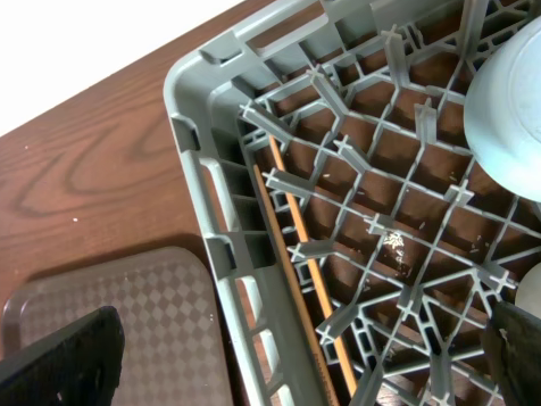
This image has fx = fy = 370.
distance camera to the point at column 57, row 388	0.075 m
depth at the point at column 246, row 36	0.264 m
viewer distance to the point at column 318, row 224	0.322 m
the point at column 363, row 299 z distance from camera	0.296 m
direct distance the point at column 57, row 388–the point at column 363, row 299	0.254 m
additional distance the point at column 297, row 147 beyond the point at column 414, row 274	0.052 m
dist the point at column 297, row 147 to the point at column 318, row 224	0.074 m
